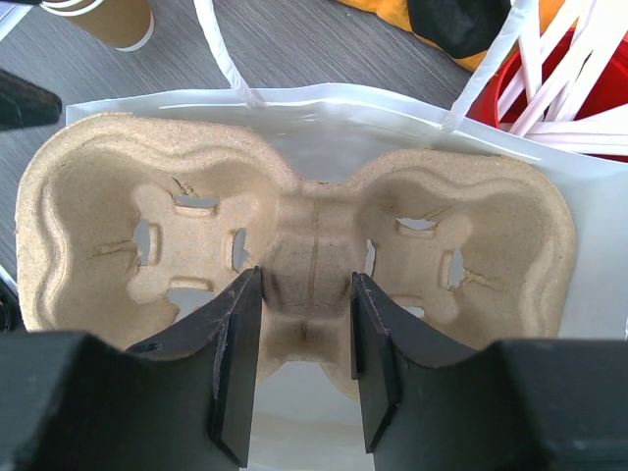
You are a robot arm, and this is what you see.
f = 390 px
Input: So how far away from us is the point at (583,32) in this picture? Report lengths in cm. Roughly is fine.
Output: Depth: 23 cm.
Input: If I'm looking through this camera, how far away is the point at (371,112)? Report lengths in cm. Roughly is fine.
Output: Depth: 14 cm.
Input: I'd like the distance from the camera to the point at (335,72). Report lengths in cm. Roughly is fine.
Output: That's 41 cm.
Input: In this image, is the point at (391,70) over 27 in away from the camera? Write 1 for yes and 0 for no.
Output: 0
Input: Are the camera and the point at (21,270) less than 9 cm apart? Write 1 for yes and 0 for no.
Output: 0
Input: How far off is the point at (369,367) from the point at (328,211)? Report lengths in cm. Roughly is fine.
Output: 6 cm or so.
